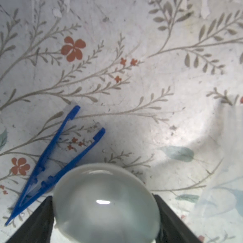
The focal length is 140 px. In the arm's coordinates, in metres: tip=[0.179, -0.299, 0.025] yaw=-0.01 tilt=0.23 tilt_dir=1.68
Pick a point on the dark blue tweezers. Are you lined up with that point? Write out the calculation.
Dark blue tweezers: pixel (51, 150)
Going straight down, the gripper lands at: (101, 189)
Gap right in the picture ≈ -0.035 m
Gap up in the picture ≈ 0.031 m
Picture right, in the arm's axes = (cos(yaw), sin(yaw)) = (cos(-0.01), sin(-0.01)) = (1.000, -0.010)
Picture up, in the arm's axes = (-sin(yaw), cos(yaw)) = (0.010, 1.000)
Move = gap right * picture right + gap up * picture up = -0.035 * (1.000, -0.010) + 0.031 * (0.010, 1.000) = (-0.035, 0.031) m
Target = tip + move = (0.179, -0.299) + (-0.035, 0.031) = (0.144, -0.268) m
Distance to move = sqrt((-0.035)^2 + 0.031^2) = 0.047 m
Lined up (within 0.02 m)? 0.047 >= 0.02, so no
